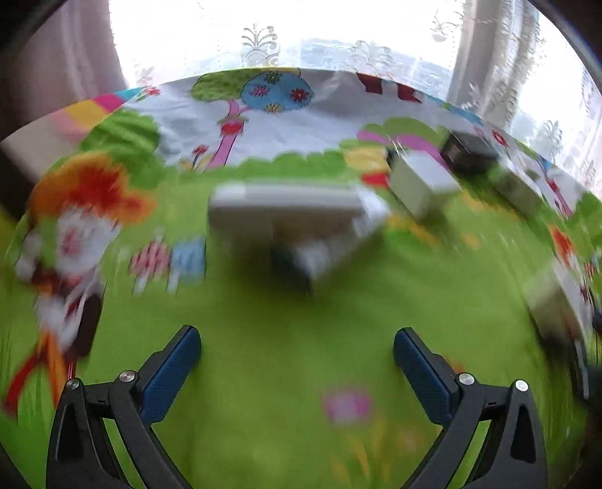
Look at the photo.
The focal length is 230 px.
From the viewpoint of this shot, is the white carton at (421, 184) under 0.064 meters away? Nope.
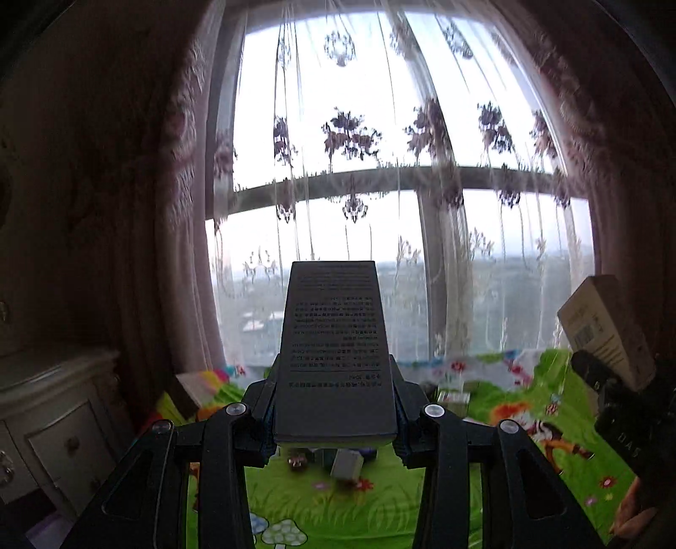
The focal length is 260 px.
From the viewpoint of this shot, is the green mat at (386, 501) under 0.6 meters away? Yep.
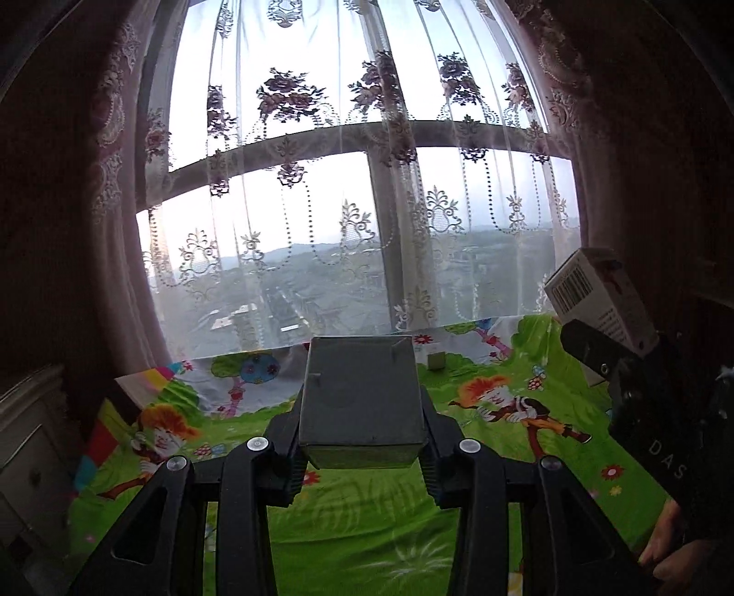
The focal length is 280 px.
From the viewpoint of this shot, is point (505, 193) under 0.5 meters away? Nope.
